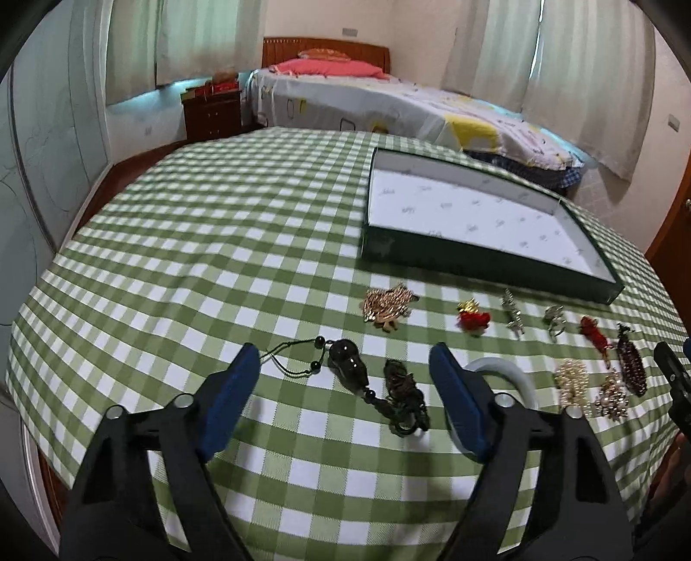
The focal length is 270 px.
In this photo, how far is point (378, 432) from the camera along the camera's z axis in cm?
12.5

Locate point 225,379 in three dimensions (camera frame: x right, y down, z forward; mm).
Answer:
(-42, 36, 83)

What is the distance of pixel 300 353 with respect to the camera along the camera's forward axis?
156 millimetres

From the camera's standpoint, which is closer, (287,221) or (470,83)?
(287,221)

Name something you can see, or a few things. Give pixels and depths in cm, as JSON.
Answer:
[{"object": "dark pendant", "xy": [348, 367], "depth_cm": 14.3}]

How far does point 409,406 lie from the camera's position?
13.0 centimetres

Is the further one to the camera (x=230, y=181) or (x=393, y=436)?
(x=230, y=181)

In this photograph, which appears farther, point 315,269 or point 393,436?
point 315,269

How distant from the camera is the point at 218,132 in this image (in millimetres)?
1667

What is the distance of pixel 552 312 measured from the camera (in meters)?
0.182

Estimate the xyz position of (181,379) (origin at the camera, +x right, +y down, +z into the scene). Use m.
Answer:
(-0.099, 0.061, 0.130)

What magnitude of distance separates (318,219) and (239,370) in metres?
0.192

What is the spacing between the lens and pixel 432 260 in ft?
0.701

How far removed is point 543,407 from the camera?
0.433ft

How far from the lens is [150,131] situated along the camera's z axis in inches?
61.39

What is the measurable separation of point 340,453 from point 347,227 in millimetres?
196

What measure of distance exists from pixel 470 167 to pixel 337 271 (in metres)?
0.283

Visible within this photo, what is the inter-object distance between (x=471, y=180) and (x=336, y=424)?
0.373m
